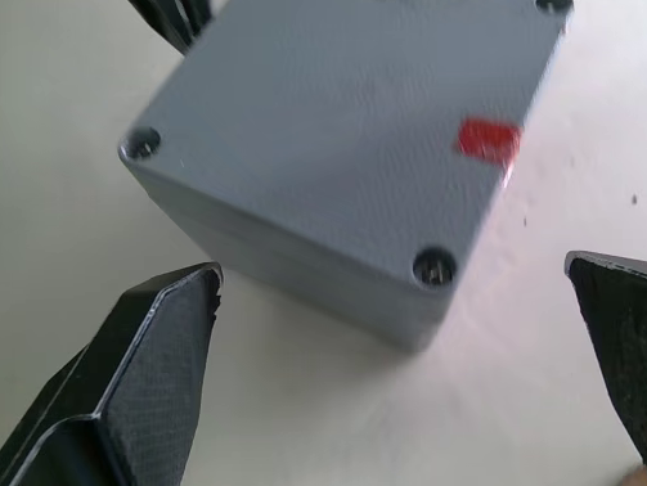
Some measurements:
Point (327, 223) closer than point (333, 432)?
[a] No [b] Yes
[b] Yes
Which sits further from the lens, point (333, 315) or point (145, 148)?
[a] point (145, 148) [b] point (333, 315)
[b] point (333, 315)
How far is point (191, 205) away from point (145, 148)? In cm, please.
1.4 cm
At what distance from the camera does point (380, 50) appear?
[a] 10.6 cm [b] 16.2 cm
[a] 10.6 cm
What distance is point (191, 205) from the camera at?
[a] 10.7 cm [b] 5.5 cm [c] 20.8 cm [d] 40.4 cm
[a] 10.7 cm
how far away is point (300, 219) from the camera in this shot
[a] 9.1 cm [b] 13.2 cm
[a] 9.1 cm
